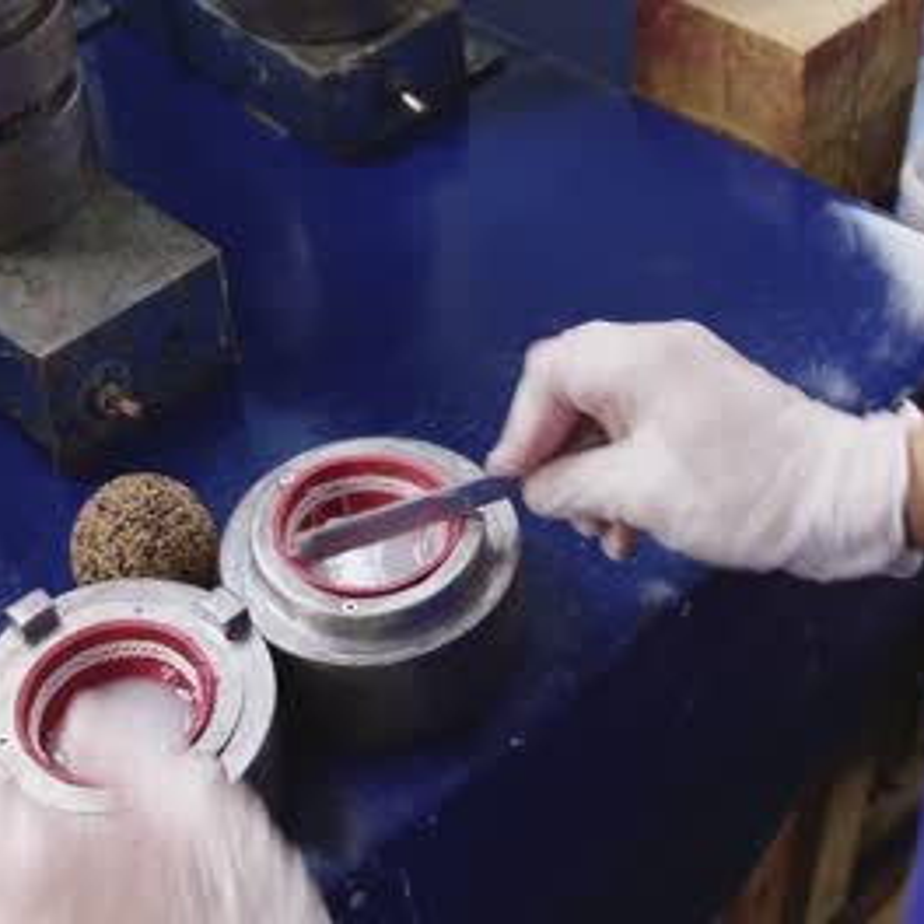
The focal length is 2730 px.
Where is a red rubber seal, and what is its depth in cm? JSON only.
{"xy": [106, 677], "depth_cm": 110.8}
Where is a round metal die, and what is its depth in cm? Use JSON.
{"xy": [124, 649], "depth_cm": 110.7}
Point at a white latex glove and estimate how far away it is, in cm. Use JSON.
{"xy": [705, 456], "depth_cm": 112.1}
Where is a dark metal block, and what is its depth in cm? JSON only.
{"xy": [19, 302], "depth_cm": 124.3}
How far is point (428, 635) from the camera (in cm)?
110.5
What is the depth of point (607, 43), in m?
1.528
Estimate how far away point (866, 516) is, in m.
1.110
